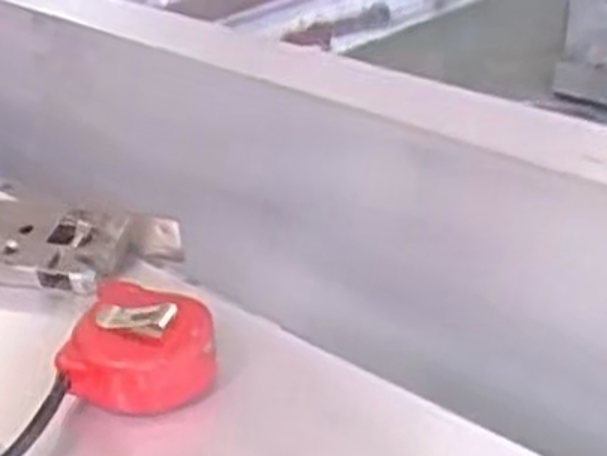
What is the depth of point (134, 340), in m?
0.470
